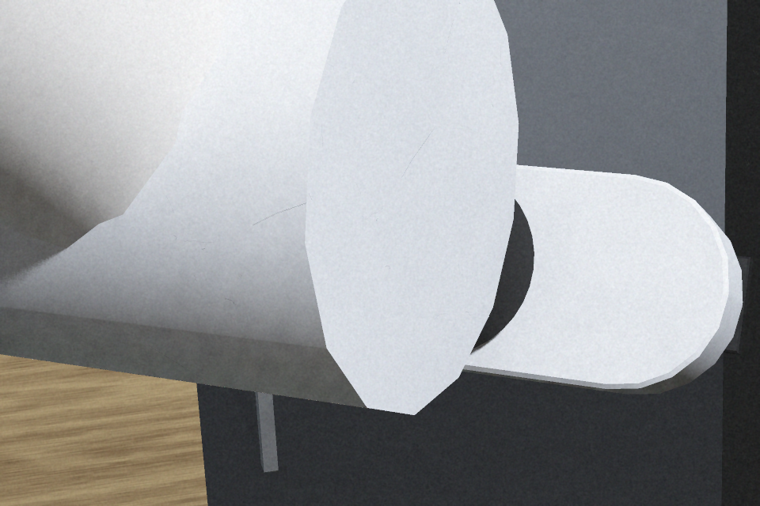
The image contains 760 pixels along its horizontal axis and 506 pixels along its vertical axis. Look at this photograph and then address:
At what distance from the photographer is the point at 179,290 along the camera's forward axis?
0.691ft

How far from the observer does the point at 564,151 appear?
12.820ft

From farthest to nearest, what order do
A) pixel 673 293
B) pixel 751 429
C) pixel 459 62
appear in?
pixel 751 429 > pixel 673 293 > pixel 459 62

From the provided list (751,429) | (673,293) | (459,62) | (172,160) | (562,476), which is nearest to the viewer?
(172,160)

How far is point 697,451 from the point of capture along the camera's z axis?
10.696 feet

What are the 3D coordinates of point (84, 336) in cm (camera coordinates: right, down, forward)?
(-4.4, 1.2, 22.8)

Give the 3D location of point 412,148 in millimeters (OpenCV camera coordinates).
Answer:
(5, -15, 222)

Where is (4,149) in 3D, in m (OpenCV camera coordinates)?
(-0.048, -0.013, 0.197)

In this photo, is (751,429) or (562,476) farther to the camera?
(562,476)

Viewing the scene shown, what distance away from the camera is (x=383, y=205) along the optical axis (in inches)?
8.47

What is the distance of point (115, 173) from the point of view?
204mm

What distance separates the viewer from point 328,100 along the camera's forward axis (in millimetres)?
199

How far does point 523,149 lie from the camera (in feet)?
12.778

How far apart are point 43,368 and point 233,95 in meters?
0.605

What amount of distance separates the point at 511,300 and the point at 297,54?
0.489 feet

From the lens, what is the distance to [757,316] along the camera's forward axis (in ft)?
2.448

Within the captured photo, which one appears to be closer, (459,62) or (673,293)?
(459,62)

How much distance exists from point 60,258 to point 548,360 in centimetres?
15.4

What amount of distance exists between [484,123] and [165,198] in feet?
0.201

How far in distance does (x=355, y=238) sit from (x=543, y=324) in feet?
0.477

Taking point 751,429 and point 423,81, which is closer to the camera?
point 423,81

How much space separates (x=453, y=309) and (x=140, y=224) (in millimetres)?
56

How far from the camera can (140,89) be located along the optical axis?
19.8 centimetres
